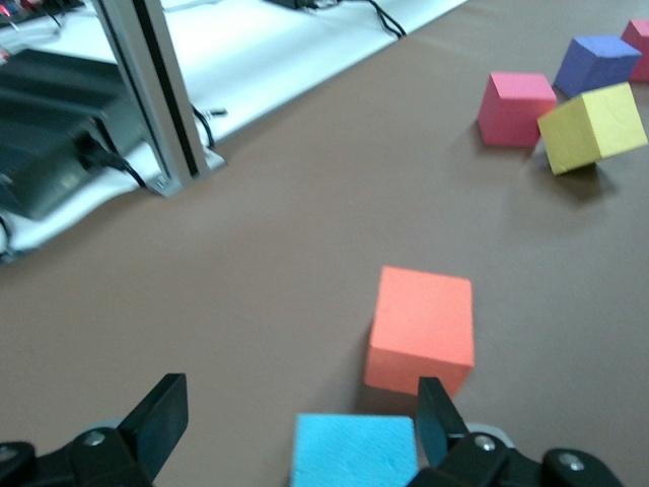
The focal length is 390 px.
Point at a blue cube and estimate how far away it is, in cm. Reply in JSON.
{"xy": [598, 61], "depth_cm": 48.2}
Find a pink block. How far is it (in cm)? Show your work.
Position in the image: (517, 98)
Endpoints: (515, 145), (518, 73)
Size in the image = sqrt((518 - 515)^2 + (145 - 73)^2) = 72 px
True size: about 8.1 cm
Distance from the camera = focal length * true size / size in the image = 390 * 8.1 / 72 = 43.9 cm
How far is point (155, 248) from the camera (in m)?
0.366
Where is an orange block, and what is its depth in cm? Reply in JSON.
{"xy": [422, 329], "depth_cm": 24.0}
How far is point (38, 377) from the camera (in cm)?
28.5
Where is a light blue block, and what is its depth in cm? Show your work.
Position in the image: (341, 450)
Endpoints: (294, 450), (415, 450)
Size in the image = 415 - 294 = 121 px
True size: about 6.0 cm
Distance from the camera = focal length * true size / size in the image = 390 * 6.0 / 121 = 19.3 cm
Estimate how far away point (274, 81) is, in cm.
59.3
